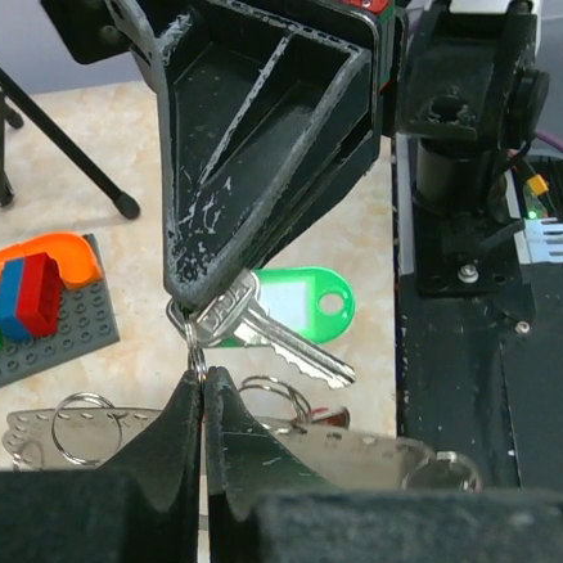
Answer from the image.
Need depth of the green tag at (294, 288) from the camera. [cm] Format: JSON
Answer: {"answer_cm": 14.8}
Would a 1cm slot accommodate the green tag at (294, 288) widthwise? Format: JSON
Answer: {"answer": false}
